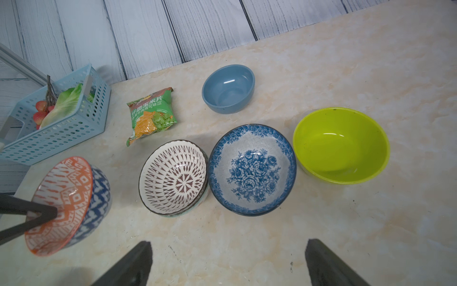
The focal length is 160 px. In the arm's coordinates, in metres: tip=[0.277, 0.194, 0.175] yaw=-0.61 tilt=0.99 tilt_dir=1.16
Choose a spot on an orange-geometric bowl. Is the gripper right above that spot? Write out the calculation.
Orange-geometric bowl: at (61, 198)
Spot straight below the gripper: (258, 242)
Offset right in the image ≈ -0.273 m
Offset up in the image ≈ 0.051 m
Image right, in the arm's axes = (cos(yaw), sin(yaw)) = (cos(-0.61), sin(-0.61)) = (0.820, -0.573)
Image up, in the arm's axes = (-sin(yaw), cos(yaw)) = (0.573, 0.820)
Move = offset right × image right + offset up × image up = -0.273 × (0.820, -0.573) + 0.051 × (0.573, 0.820) = (-0.195, 0.198) m
Goal = tip + move = (0.277, 0.194) + (-0.195, 0.198) = (0.082, 0.392) m
Distance to move = √((-0.195)² + 0.198²) = 0.278 m
Lined up (within 0.02 m)? 0.278 ≥ 0.02, so no
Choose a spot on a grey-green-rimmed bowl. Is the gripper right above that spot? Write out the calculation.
Grey-green-rimmed bowl: at (195, 202)
Spot straight below the gripper: (258, 242)
Offset right in the image ≈ -0.077 m
Offset up in the image ≈ 0.046 m
Image right, in the arm's axes = (cos(yaw), sin(yaw)) = (cos(-0.61), sin(-0.61)) = (0.820, -0.573)
Image up, in the arm's axes = (-sin(yaw), cos(yaw)) = (0.573, 0.820)
Move = offset right × image right + offset up × image up = -0.077 × (0.820, -0.573) + 0.046 × (0.573, 0.820) = (-0.037, 0.082) m
Goal = tip + move = (0.277, 0.194) + (-0.037, 0.082) = (0.240, 0.276) m
Distance to move = √((-0.037)² + 0.082²) = 0.090 m
Lined up (within 0.02 m)? 0.090 ≥ 0.02, so no
